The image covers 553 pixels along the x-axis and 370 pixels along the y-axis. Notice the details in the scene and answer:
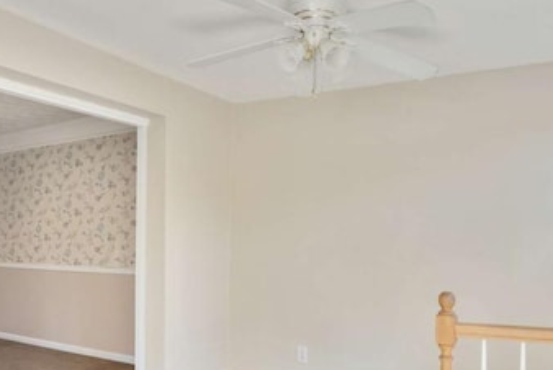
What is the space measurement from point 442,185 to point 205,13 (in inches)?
73.4

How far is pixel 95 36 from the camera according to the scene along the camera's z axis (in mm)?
3083

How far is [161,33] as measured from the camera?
2994 millimetres

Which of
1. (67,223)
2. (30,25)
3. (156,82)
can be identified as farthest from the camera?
(67,223)

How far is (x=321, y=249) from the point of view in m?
3.88

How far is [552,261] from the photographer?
3.08 meters

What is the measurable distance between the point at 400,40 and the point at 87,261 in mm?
3776

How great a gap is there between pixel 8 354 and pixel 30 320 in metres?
0.58

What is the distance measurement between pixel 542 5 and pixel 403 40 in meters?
0.72

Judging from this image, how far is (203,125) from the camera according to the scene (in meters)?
4.13

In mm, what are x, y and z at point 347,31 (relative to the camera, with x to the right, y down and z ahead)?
(303, -637, 2244)

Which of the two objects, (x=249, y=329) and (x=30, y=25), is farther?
(x=249, y=329)

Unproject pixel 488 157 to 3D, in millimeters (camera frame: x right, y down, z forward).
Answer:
(1373, -168, 3340)

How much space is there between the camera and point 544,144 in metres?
3.18

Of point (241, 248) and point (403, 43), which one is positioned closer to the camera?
point (403, 43)

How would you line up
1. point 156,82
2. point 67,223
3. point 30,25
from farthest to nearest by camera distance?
point 67,223 → point 156,82 → point 30,25

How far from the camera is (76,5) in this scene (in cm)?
267

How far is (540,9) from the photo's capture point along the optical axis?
8.33ft

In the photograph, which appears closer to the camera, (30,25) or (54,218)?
(30,25)

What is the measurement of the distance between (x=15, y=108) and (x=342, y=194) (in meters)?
3.11

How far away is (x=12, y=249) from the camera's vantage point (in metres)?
5.96

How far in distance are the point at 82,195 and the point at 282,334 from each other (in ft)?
8.50

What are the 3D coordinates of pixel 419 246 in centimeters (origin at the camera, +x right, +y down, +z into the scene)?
(98, 43, 350)
